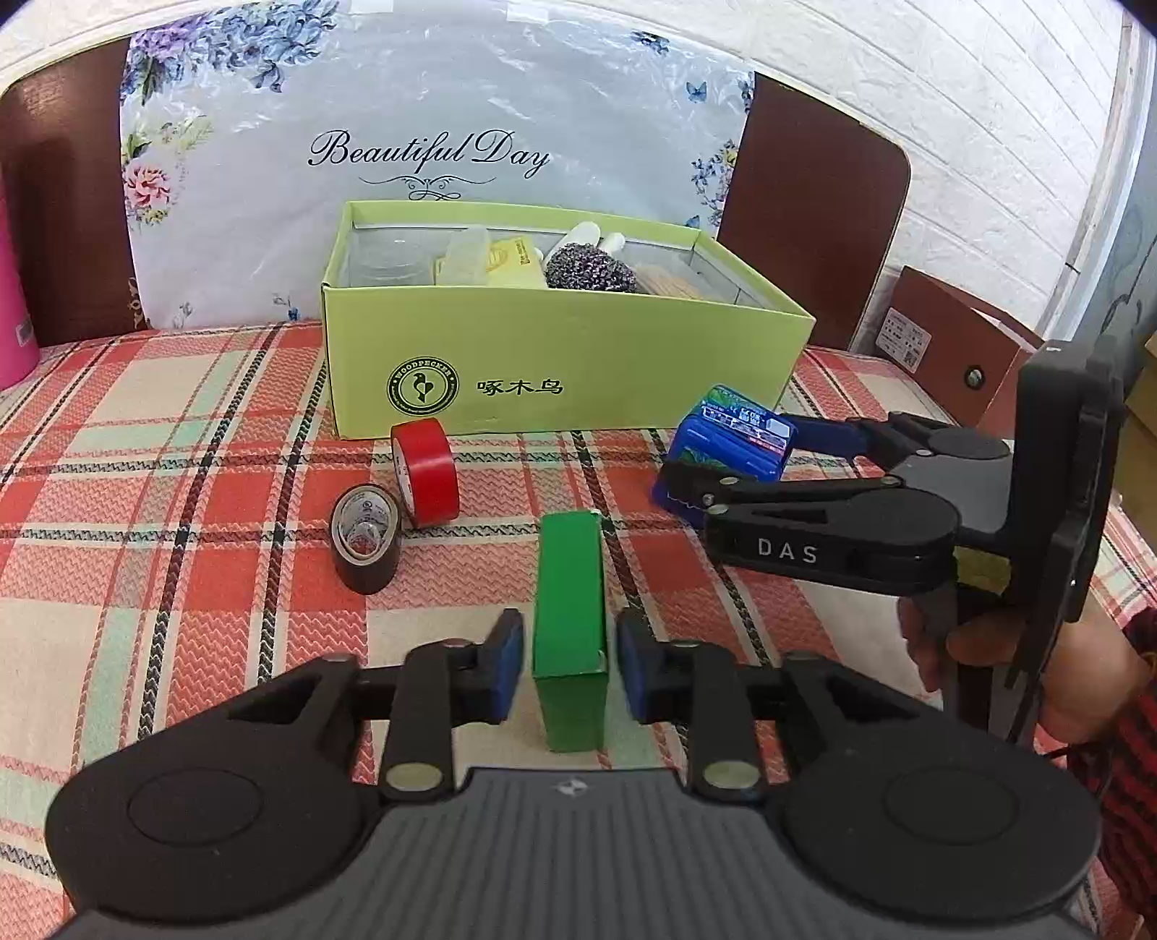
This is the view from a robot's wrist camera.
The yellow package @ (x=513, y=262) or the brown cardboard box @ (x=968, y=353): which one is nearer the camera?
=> yellow package
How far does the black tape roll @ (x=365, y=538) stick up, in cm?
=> 1.8
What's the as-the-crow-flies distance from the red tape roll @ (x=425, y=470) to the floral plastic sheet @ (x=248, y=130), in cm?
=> 29.6
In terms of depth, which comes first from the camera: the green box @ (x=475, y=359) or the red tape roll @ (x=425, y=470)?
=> red tape roll
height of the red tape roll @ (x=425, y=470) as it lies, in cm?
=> 4.4
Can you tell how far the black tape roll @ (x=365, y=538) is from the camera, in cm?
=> 20.6
